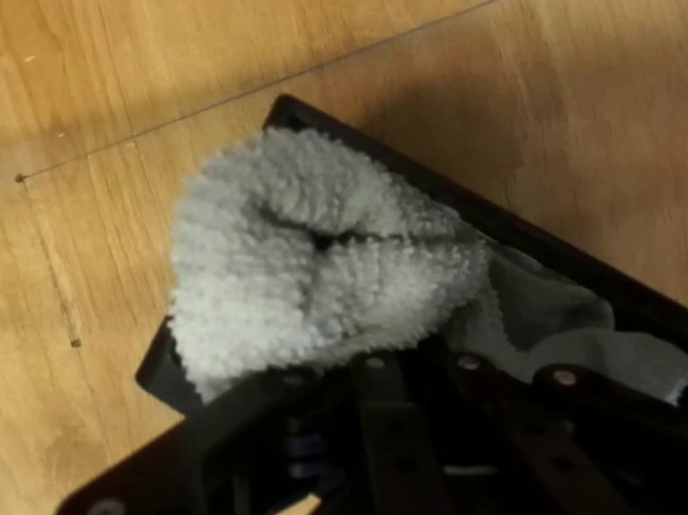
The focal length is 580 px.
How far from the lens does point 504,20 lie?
248 millimetres

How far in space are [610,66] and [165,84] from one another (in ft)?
0.626

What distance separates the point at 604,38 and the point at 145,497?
24.5 cm

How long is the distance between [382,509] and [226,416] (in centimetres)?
4.0

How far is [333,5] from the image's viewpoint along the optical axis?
252 mm

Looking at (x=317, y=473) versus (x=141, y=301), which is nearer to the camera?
(x=317, y=473)

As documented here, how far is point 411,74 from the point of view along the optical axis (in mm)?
253

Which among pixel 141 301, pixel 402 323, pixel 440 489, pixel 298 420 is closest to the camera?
pixel 440 489

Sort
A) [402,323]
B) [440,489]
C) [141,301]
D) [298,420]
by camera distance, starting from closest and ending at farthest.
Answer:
[440,489] → [298,420] → [402,323] → [141,301]

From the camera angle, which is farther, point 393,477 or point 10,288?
point 10,288

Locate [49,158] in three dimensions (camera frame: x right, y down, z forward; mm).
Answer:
(-143, -48, 269)

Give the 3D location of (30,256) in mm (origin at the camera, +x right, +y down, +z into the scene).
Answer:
(-157, -1, 275)

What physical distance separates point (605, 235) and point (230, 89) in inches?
6.86

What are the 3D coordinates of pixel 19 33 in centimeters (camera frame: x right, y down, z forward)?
(-15.6, -10.8, 26.3)

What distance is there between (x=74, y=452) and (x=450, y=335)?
0.229m

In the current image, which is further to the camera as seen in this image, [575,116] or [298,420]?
[575,116]

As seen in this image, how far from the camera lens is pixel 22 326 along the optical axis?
280 mm

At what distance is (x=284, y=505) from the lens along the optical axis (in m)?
0.117

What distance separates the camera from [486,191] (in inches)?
10.11

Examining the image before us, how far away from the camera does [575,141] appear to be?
25.2cm

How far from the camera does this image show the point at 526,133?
0.253m

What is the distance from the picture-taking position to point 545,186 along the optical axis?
0.255 m

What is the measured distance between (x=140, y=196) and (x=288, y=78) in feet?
0.293
